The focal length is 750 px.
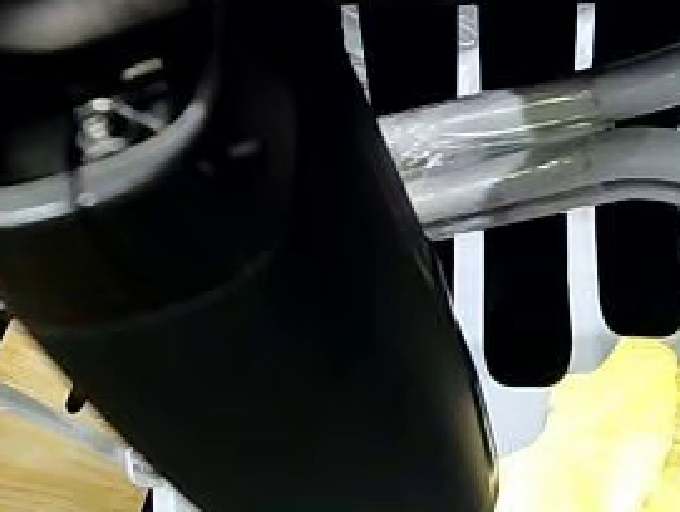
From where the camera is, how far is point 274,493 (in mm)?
85

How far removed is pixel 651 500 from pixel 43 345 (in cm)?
36.7

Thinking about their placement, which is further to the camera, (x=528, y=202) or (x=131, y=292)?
(x=528, y=202)

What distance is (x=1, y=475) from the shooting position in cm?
60.3

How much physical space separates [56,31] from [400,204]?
1.27 inches

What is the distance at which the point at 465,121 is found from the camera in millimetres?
89

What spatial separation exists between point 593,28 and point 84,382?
76 mm

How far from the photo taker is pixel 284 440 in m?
0.078

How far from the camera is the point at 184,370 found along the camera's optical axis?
2.64 inches

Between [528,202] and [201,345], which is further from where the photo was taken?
[528,202]

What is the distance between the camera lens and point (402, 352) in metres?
0.077

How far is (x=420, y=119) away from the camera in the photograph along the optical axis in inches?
3.64

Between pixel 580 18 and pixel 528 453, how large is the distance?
0.341m

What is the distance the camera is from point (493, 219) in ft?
0.308

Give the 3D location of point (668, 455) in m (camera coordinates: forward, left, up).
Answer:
(0.370, -0.169, -0.104)

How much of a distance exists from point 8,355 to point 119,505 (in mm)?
174

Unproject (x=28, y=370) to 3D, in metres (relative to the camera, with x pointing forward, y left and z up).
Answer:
(0.618, 0.227, -0.085)

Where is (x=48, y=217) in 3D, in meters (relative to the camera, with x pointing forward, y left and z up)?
(0.055, 0.019, 0.003)

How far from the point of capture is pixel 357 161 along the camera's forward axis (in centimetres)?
6.8
